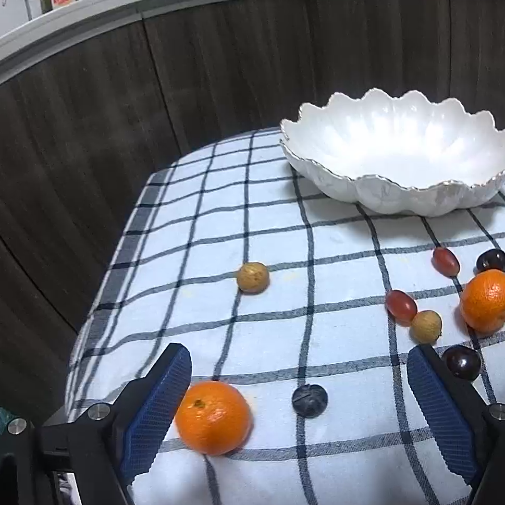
How wide must the gripper open to fit around the blueberry? Measure in inches.

About 0.9 inches, judging by the image.

Need the closer of the white scalloped bowl and the orange to the camera.

Should be the orange.

What is the distance between the camera and the blueberry? Measure in inches.

It's 7.2 inches away.

If I'm looking through this camera, how far away is the checked cloth? Measure in inches.

Roughly 5.6 inches.

